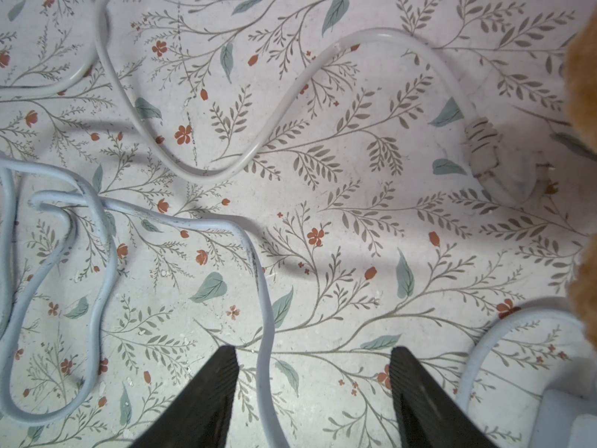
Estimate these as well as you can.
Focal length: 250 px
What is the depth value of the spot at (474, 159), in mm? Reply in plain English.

The spot at (474, 159) lies at roughly 152 millimeters from the camera.

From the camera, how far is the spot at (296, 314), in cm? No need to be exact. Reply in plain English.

In camera coordinates, the spot at (296, 314) has a depth of 19 centimeters.

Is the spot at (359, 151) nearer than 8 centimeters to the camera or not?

No

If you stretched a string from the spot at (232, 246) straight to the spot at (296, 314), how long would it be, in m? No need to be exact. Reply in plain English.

A string stretched from the spot at (232, 246) to the spot at (296, 314) would measure 0.07 meters.

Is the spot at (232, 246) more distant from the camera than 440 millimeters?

No

